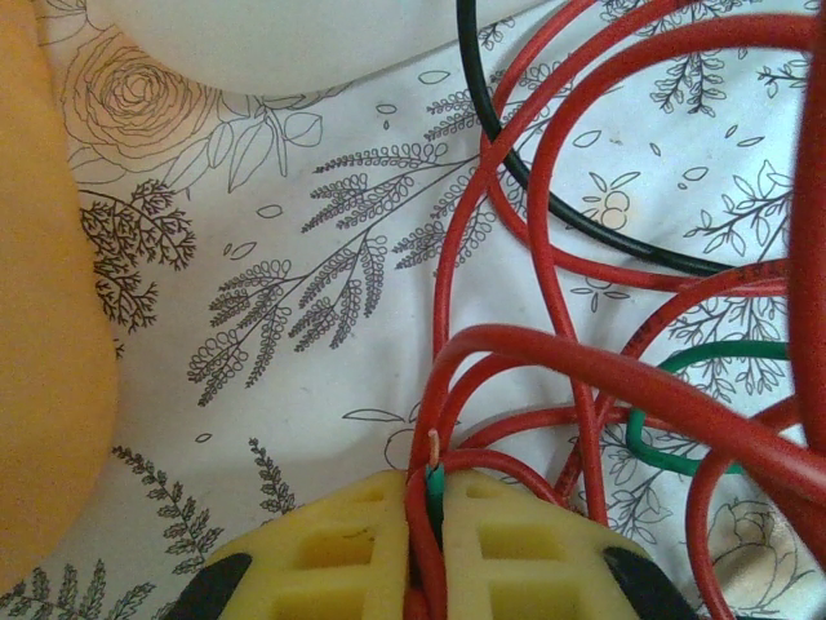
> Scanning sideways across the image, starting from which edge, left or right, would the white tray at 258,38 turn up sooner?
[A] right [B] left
B
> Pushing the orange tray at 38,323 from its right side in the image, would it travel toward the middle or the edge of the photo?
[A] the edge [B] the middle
A
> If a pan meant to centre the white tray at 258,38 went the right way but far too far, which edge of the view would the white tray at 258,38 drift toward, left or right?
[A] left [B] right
B
